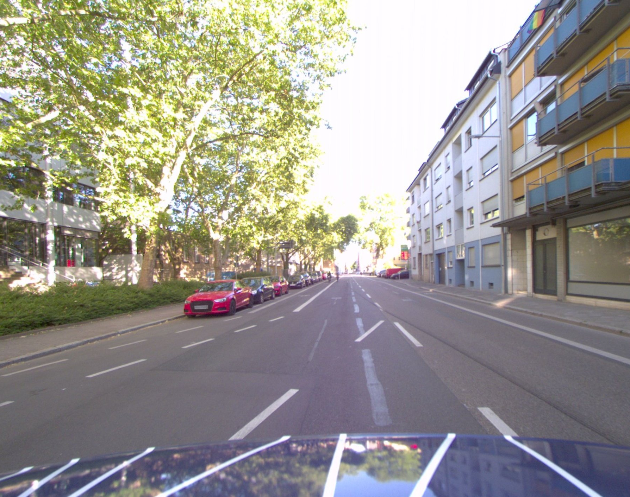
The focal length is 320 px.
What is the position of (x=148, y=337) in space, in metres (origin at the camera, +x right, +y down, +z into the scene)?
(-4.81, 2.65, 9.74)

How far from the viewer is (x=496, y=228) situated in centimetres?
1603

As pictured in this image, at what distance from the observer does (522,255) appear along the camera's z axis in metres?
15.9

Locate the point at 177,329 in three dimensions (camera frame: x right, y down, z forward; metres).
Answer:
(-4.44, 2.72, 10.90)

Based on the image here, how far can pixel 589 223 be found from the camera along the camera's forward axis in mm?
10795

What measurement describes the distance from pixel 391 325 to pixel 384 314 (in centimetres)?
230

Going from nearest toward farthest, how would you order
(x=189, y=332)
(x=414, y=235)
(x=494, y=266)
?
(x=189, y=332) → (x=494, y=266) → (x=414, y=235)

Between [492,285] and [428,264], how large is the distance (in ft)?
52.7

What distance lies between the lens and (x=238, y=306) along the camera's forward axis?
13525mm

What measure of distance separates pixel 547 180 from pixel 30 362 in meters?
15.7

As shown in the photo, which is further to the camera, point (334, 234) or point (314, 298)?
point (334, 234)

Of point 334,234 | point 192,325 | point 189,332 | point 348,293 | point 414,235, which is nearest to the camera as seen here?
point 189,332

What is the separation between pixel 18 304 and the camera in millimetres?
10178

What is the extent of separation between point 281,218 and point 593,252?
32.8 meters

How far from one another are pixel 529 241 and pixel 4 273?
25.8m

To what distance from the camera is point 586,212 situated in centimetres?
1059

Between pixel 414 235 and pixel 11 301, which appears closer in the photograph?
pixel 11 301

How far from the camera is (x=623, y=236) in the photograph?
11.7m

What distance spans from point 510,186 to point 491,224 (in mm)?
2821

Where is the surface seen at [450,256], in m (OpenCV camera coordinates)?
(11.94, 0.72, 26.89)

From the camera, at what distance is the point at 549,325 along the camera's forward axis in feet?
28.7

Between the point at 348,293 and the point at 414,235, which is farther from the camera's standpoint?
the point at 414,235

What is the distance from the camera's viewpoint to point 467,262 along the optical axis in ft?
73.7
